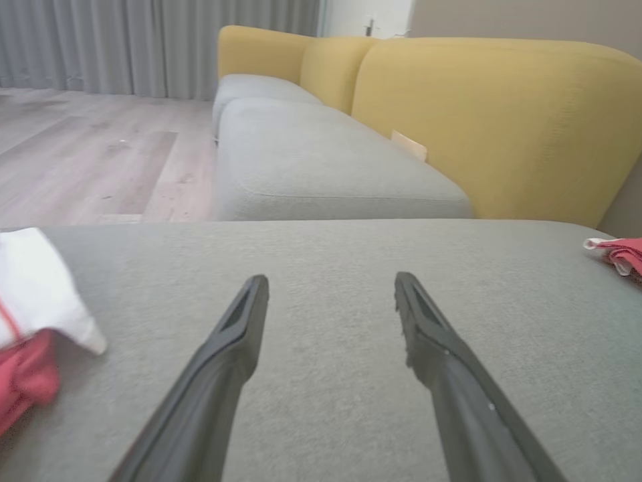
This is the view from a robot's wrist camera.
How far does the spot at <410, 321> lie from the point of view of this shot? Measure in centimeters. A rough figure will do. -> The camera is 9 cm from the spot at <410, 321>.
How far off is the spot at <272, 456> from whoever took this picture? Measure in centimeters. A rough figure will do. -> Roughly 17 cm.
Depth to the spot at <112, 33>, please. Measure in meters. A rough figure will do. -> It's 2.98 m away.
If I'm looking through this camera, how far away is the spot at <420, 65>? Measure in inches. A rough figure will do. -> Looks like 42 in.
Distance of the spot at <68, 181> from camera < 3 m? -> Yes.
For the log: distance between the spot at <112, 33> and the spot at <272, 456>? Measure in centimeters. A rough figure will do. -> ~392 cm
